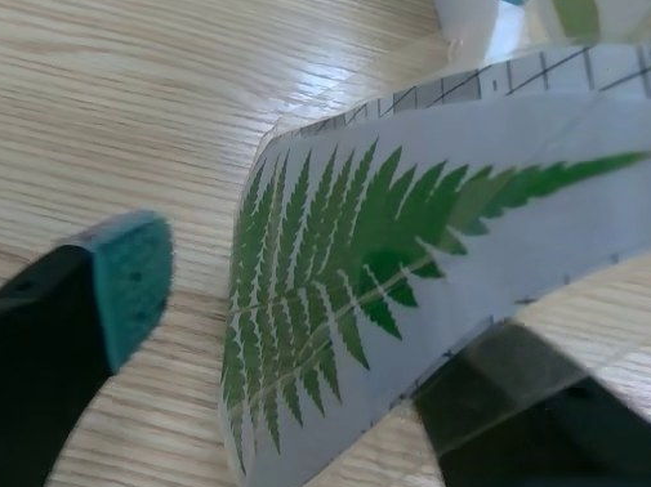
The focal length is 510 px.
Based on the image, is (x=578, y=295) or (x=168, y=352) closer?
(x=168, y=352)

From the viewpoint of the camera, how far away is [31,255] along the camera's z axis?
0.618 ft

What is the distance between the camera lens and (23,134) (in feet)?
0.64

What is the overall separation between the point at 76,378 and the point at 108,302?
0.01 meters

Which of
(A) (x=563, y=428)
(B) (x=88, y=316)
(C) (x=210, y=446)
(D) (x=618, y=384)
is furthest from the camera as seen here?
(D) (x=618, y=384)

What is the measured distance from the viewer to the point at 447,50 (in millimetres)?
223

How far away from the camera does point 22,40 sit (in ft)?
0.65

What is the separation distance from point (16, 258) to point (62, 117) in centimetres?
5.9

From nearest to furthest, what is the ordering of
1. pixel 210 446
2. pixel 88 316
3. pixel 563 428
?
pixel 563 428 < pixel 88 316 < pixel 210 446

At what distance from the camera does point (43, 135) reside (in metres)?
0.20

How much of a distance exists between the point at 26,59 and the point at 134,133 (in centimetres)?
5.5

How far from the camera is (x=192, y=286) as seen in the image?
0.20 meters

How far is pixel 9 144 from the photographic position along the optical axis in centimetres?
19.2

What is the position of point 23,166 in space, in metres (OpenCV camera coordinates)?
(-0.119, -0.030, 0.192)

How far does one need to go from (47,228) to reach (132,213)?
0.109 ft

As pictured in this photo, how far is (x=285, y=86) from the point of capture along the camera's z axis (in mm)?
211

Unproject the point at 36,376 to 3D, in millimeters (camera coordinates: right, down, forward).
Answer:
(-42, 20, 72)

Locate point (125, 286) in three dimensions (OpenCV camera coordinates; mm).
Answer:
(-37, 8, 93)

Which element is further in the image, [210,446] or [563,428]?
[210,446]

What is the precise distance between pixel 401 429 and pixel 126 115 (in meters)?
0.17

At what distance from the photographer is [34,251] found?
0.19 metres

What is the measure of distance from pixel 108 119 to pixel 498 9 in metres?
0.16
